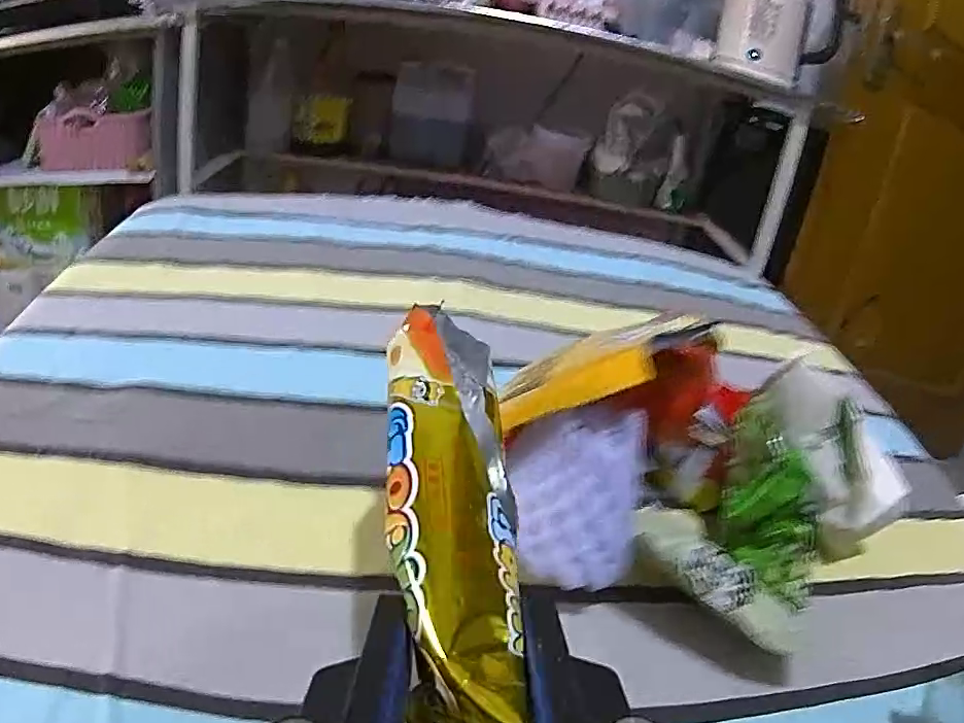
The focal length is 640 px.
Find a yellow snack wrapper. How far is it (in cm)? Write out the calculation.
Position in the image: (454, 502)
Edge pixels: (390, 552), (514, 547)
Apparent span = √((514 − 390)² + (552 − 547)²) = 124 px
Physical span ≈ 2.4 cm
Depth = focal length × physical span ÷ apparent span = 640 × 2.4 ÷ 124 = 12.4 cm
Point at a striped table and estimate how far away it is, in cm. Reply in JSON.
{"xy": [108, 482], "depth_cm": 21.9}
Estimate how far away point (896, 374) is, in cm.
121.8
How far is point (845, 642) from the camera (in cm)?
20.9
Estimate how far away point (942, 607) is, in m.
0.229
